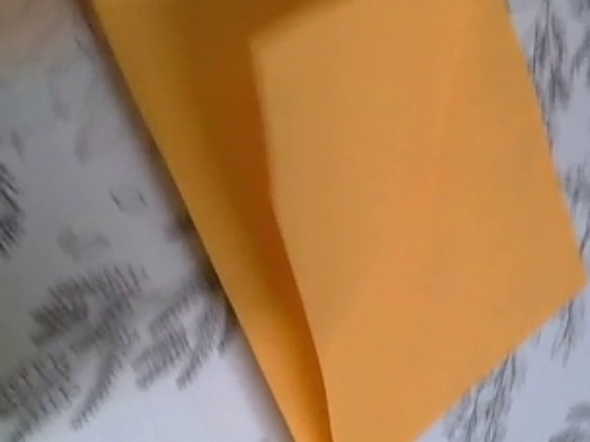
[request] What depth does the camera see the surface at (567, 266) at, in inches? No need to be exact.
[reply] I'd say 8 in.
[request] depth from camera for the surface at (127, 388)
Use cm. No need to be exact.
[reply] Roughly 13 cm from the viewpoint.
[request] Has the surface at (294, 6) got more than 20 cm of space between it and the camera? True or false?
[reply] False
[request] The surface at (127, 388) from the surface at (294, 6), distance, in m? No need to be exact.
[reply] About 0.07 m, straight-line.
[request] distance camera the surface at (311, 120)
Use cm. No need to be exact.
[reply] That's 14 cm.
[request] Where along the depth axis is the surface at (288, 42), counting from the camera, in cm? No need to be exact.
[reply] Maybe 14 cm.
